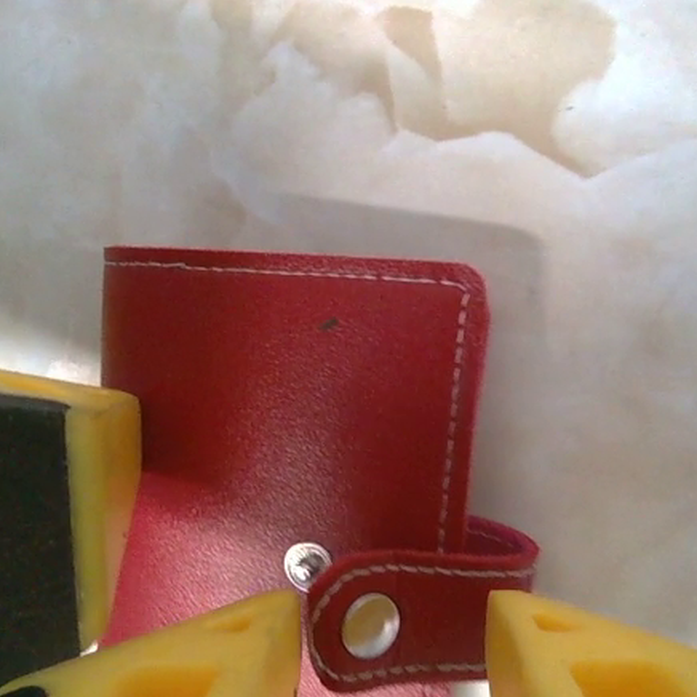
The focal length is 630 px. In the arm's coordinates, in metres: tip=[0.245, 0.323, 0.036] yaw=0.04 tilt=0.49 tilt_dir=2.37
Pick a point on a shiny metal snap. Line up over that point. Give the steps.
Shiny metal snap: at (370, 629)
Going straight down, the gripper lands at: (397, 618)
Offset right in the picture ~ -0.003 m
Offset up in the picture ~ -0.002 m
Picture right, in the arm's axes = (cos(yaw), sin(yaw)) = (cos(0.04), sin(0.04)) = (0.999, 0.040)
Picture up, in the arm's axes = (-sin(yaw), cos(yaw)) = (-0.040, 0.999)
Move = offset right * picture right + offset up * picture up = -0.003 * (0.999, 0.040) + (-0.002) * (-0.040, 0.999) = (-0.003, -0.002) m
Goal = tip + move = (0.245, 0.323) + (-0.003, -0.002) = (0.242, 0.321) m
Distance to move = sqrt((-0.003)**2 + (-0.002)**2) = 0.004 m
Already lined up (within 0.02 m)? 0.004 < 0.02, so yes
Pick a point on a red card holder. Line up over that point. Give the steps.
Red card holder: at (306, 384)
Going straight down, the gripper lands at: (397, 618)
Offset right in the picture ~ -0.017 m
Offset up in the picture ~ 0.034 m
Picture right, in the arm's axes = (cos(yaw), sin(yaw)) = (cos(0.04), sin(0.04)) = (0.999, 0.040)
Picture up, in the arm's axes = (-sin(yaw), cos(yaw)) = (-0.040, 0.999)
Move = offset right * picture right + offset up * picture up = -0.017 * (0.999, 0.040) + 0.034 * (-0.040, 0.999) = (-0.018, 0.033) m
Goal = tip + move = (0.245, 0.323) + (-0.018, 0.033) = (0.227, 0.356) m
Distance to move = sqrt((-0.018)**2 + 0.033**2) = 0.038 m
Already lined up (within 0.02 m)? 0.038 >= 0.02, so no
